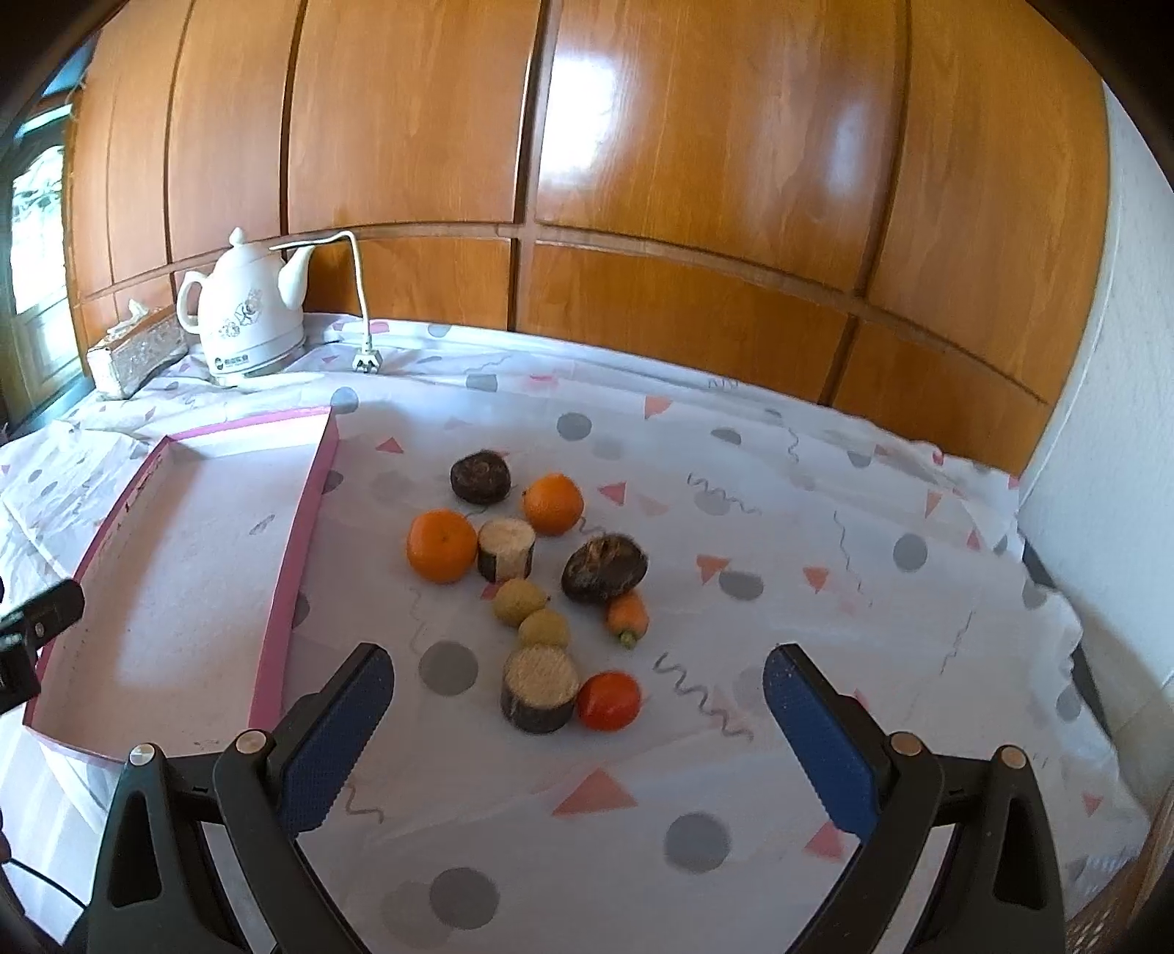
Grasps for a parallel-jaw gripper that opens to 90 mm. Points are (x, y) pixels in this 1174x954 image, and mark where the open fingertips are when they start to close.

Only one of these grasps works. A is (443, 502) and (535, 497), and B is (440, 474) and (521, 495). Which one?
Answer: B

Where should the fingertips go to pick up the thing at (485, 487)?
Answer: [[436, 484], [524, 484]]

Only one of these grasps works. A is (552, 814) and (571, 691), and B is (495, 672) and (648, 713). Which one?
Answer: B

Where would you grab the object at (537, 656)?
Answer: [[555, 760], [573, 648]]

